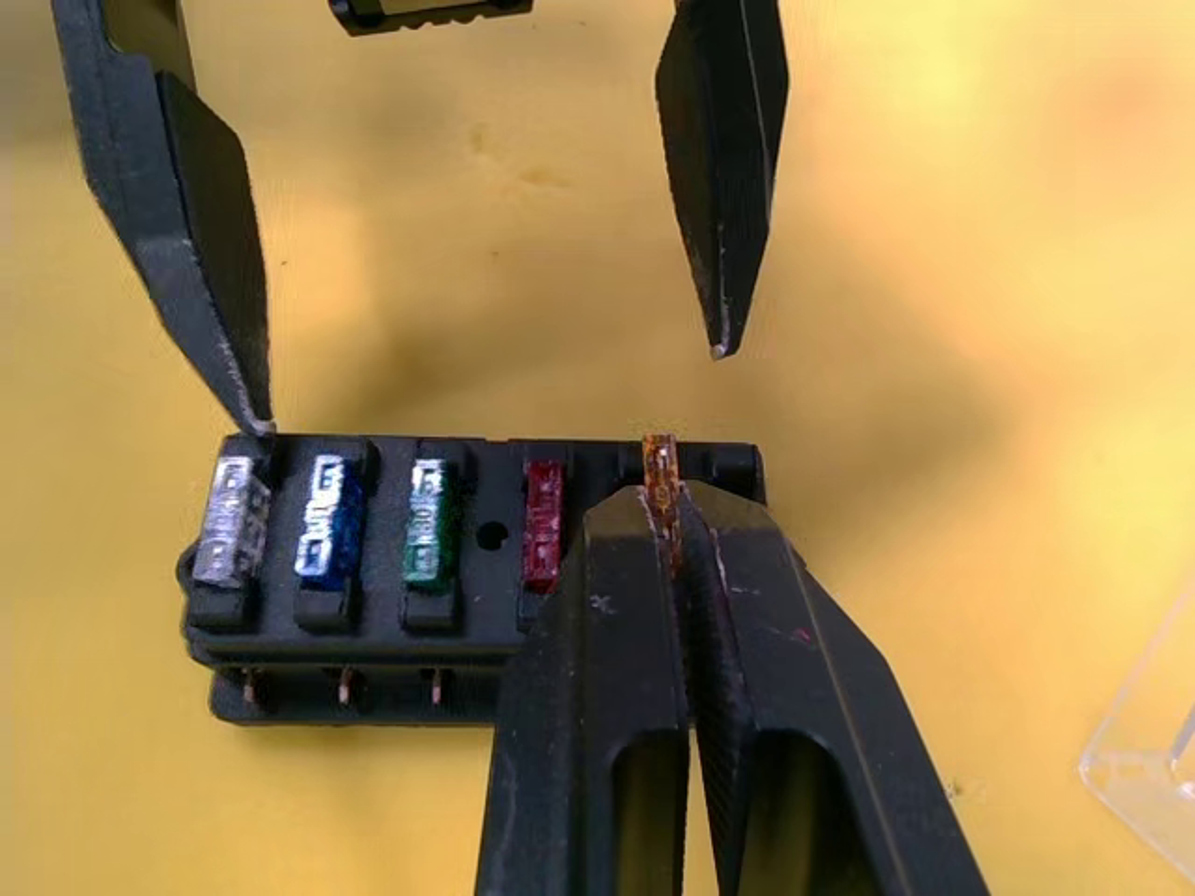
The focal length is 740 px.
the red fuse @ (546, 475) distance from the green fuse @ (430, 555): 2.3cm
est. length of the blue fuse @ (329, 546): 2.2cm
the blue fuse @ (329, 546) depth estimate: 11.8cm
